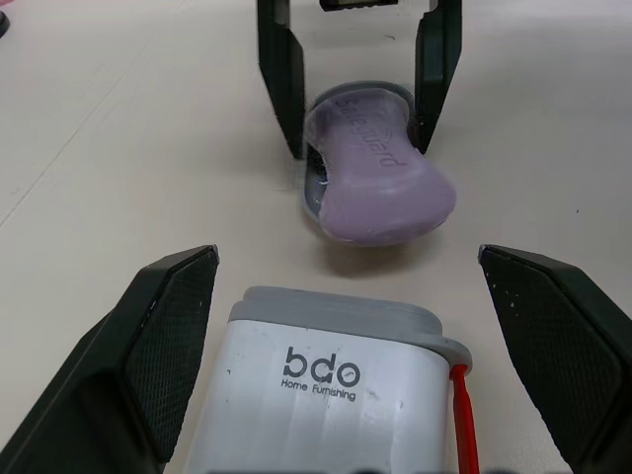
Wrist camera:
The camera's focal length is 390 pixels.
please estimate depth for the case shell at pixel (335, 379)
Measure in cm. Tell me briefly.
From the viewpoint of this photo, the case shell at pixel (335, 379) is 9.9 cm away.

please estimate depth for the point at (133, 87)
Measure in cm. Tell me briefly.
From the viewpoint of this photo, the point at (133, 87) is 28.1 cm away.

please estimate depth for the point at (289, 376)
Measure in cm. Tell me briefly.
From the viewpoint of this photo, the point at (289, 376) is 10.0 cm away.

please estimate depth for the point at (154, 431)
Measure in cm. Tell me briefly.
From the viewpoint of this photo, the point at (154, 431) is 6.5 cm away.

